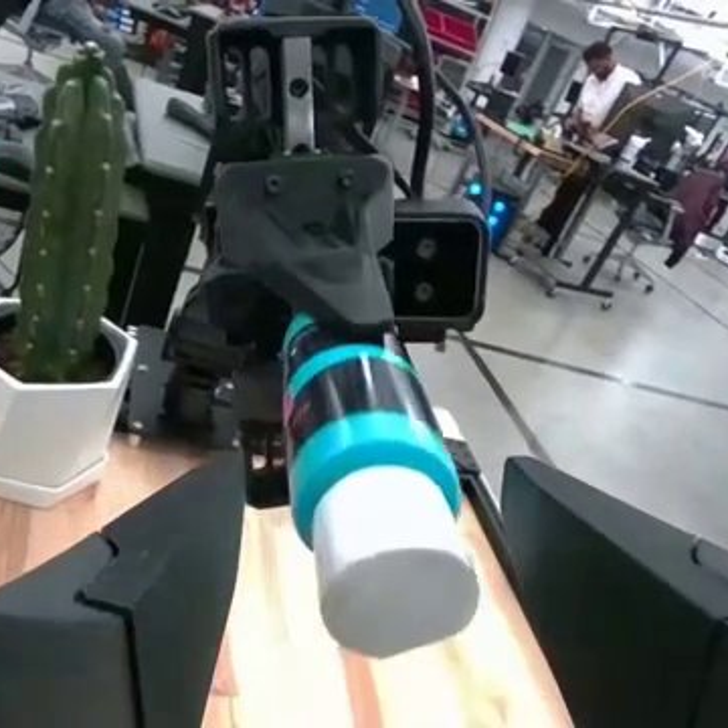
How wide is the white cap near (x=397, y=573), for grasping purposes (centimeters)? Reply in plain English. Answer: The white cap near (x=397, y=573): about 2.5 centimetres.
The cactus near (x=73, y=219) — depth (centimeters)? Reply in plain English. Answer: 47.4 centimetres from the camera.
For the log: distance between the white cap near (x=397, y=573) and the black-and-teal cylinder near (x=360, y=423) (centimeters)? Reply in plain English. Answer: I get 3.3 centimetres.
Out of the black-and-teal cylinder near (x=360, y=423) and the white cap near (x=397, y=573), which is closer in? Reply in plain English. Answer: The white cap is closer.
